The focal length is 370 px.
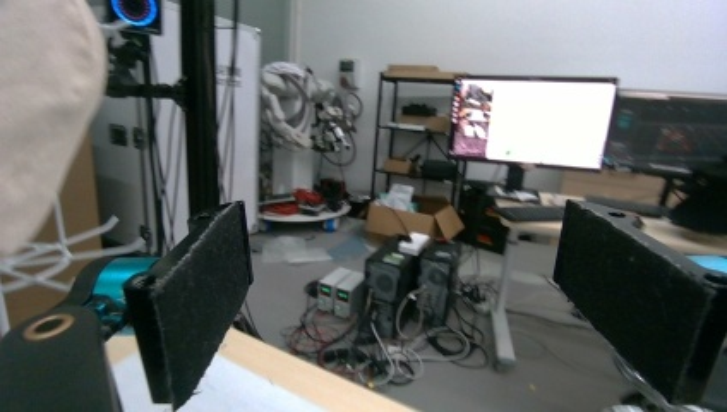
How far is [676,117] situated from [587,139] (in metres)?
0.34

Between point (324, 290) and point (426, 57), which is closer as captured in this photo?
point (324, 290)

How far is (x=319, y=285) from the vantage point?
1.86 m

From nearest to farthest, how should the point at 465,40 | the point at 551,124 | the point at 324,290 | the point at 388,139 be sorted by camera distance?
1. the point at 551,124
2. the point at 324,290
3. the point at 465,40
4. the point at 388,139

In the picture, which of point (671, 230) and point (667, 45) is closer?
point (671, 230)

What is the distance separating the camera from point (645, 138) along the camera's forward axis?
150.1cm

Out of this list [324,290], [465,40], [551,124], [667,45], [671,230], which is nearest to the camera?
[671,230]

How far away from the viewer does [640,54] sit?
243.9 cm

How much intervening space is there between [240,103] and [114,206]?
954mm

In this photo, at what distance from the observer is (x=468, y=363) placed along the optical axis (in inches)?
61.34

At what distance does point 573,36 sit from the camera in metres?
2.60

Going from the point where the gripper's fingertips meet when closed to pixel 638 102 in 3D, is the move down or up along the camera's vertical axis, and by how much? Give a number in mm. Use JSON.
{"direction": "up", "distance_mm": 424}

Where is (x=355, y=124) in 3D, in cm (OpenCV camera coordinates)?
(-7.0, -75.2, 347.0)

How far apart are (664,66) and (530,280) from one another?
1636mm

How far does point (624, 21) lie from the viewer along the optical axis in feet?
8.02

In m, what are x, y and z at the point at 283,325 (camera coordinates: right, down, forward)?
(-0.372, 0.560, 1.739)

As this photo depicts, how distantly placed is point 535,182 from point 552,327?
45.77 inches

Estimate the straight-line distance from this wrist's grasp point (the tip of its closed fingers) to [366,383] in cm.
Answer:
144.9

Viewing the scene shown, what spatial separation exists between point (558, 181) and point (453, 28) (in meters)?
1.44

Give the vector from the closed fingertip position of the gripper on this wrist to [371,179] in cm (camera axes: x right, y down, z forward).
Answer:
(6.5, -25.0, 338.5)

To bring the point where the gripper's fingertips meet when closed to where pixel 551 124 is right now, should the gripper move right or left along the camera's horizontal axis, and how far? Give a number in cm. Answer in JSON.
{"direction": "right", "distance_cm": 76.1}

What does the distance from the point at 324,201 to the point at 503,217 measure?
1.94 m

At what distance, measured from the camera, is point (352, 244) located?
281.0cm

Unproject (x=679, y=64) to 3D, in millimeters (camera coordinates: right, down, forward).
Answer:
(2015, -898, 2357)

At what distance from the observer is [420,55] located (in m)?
3.10

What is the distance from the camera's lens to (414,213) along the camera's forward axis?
2642 millimetres
